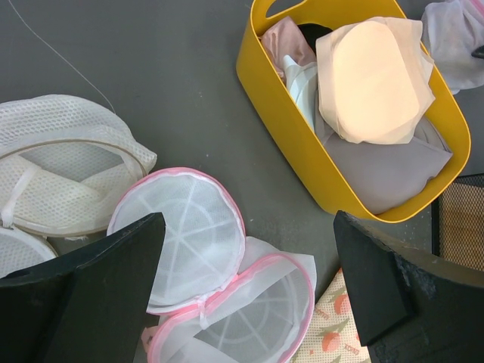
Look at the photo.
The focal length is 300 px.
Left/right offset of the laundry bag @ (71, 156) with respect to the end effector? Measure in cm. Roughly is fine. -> 20 cm to the left.
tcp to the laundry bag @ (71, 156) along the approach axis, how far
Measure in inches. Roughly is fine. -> 6 in.
